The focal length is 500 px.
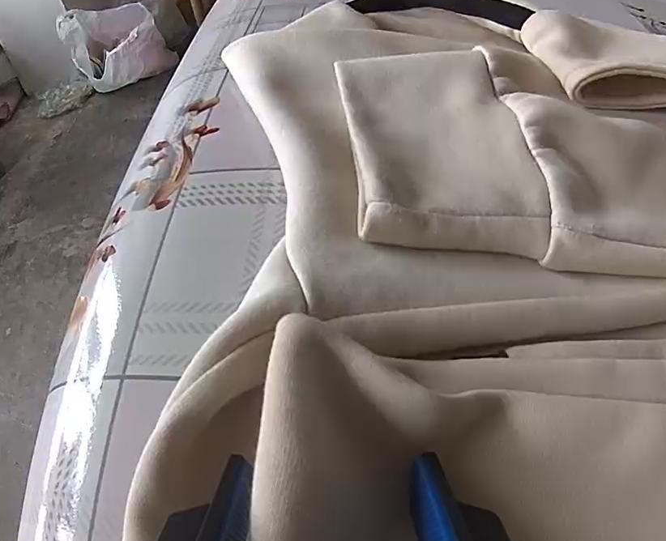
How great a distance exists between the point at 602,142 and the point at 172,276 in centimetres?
17.1

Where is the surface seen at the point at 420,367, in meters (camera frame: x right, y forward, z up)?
(0.023, 0.130, -0.026)

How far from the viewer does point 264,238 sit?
17.8 cm

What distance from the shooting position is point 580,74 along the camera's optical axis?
19.6 cm

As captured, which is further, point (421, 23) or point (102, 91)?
point (102, 91)

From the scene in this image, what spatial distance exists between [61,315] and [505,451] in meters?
0.840

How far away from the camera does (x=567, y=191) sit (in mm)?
154

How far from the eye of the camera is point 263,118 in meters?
0.202

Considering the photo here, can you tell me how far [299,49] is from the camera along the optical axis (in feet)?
0.757

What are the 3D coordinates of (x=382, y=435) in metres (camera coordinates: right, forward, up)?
(0.012, 0.112, -0.038)

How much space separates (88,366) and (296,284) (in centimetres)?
8.0

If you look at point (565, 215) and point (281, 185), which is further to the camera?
point (281, 185)

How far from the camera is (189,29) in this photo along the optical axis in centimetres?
138.6

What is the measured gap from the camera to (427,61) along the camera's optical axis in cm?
20.7

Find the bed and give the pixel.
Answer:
[179, 260]

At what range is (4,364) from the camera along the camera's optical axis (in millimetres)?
725

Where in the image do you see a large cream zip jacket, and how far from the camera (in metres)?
(607,196), 0.158 metres

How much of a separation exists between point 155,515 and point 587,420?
0.372ft

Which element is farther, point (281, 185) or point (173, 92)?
point (173, 92)
